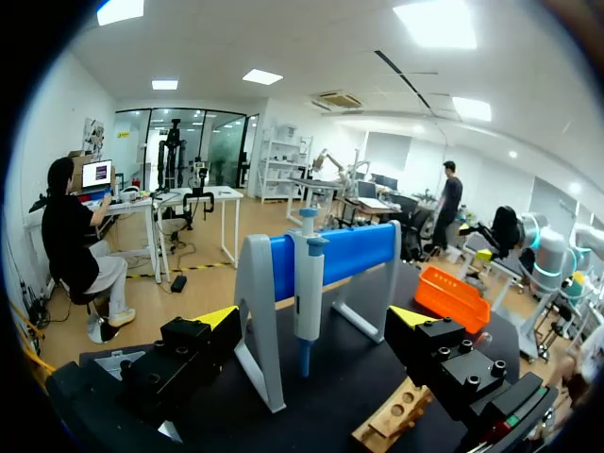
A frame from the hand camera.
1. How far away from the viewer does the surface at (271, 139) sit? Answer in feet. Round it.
13 ft
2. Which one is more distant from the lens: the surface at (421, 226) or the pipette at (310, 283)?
the surface at (421, 226)
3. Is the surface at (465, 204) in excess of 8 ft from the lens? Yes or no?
yes
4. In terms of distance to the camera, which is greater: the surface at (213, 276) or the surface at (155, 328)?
the surface at (213, 276)
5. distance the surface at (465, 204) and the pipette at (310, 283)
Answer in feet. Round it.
17 ft
